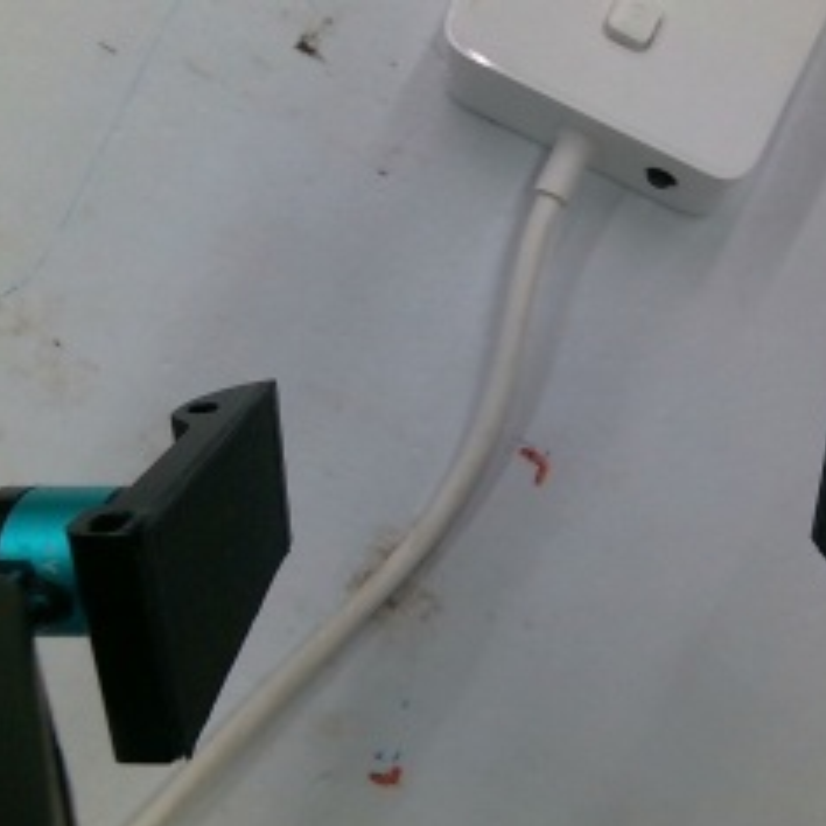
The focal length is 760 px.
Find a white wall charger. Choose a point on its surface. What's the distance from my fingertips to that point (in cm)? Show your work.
Where the fingertips would meet: at (551, 470), depth ≈ 11.4 cm
White wall charger: at (659, 75), depth ≈ 18.9 cm
Forward = object depth - fingertip depth = 18.9 - 11.4 = 7.5 cm
Right of the fingertips ≈ 3.3 cm
Down from the fingertips ≈ -9.4 cm
Distance = √(forward² + right² + down²) = √(7.5² + 3.3² + (-9.4)²) = 12.5 cm
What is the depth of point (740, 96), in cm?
18.9
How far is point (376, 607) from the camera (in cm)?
21.1
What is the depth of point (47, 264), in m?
0.216
